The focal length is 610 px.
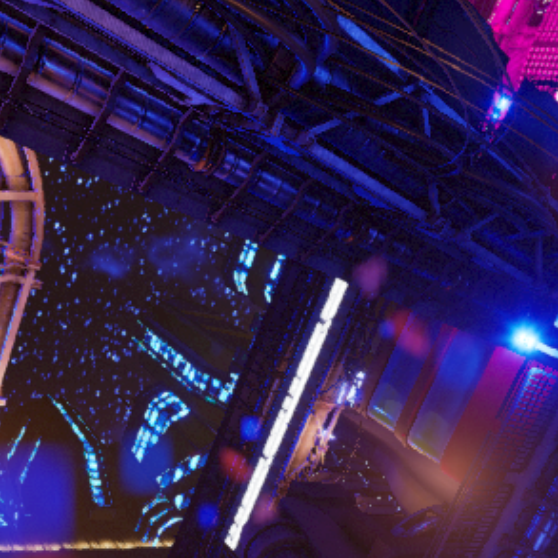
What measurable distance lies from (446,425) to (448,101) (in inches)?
1088

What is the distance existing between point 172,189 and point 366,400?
36099 mm

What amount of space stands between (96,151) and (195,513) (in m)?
47.7

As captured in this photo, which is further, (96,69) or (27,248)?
(27,248)

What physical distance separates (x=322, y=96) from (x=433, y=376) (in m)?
35.8

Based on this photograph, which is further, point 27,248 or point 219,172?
point 27,248

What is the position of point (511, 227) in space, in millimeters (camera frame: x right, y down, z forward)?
(5861, -1165, 15602)

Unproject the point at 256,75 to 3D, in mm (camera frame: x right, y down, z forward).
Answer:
(-313, -3042, 10512)

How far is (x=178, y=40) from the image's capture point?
10336 millimetres

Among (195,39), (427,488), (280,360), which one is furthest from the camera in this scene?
(280,360)

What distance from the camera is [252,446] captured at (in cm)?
5443

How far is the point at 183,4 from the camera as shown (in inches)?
385

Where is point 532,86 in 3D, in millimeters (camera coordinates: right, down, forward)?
(8616, -6205, 21976)

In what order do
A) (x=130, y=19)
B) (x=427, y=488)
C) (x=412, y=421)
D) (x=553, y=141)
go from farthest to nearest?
(x=427, y=488)
(x=412, y=421)
(x=553, y=141)
(x=130, y=19)

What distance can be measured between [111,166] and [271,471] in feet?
136

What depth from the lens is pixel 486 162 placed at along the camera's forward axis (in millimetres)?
21828

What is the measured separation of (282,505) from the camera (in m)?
30.7

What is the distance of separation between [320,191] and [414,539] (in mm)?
17213

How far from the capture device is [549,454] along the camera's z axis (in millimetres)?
16401

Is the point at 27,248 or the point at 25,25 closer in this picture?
the point at 25,25

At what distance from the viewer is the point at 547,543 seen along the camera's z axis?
646 inches

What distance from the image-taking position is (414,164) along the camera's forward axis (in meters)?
11.6

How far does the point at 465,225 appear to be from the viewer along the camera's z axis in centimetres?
1529
